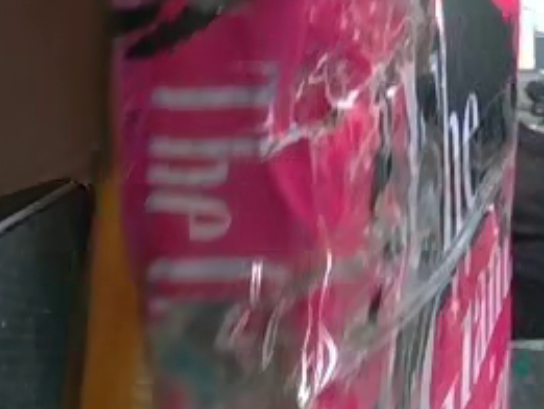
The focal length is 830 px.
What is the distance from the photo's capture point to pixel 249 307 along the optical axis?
0.249 ft

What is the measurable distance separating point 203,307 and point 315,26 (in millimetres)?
28

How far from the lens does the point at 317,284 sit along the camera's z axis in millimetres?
78

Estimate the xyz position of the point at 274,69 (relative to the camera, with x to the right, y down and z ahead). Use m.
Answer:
(0.000, -0.012, 0.071)

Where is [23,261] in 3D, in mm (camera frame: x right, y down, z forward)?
(-23, 5, 78)

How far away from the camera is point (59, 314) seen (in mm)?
85

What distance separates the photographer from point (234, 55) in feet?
0.234

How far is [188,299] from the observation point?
7.6 cm

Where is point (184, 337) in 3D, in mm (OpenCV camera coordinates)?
(-8, 12, 76)

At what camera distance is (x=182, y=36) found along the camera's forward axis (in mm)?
72

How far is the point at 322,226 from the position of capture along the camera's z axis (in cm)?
7.7

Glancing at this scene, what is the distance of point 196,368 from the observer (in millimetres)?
76

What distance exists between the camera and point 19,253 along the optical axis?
0.078m
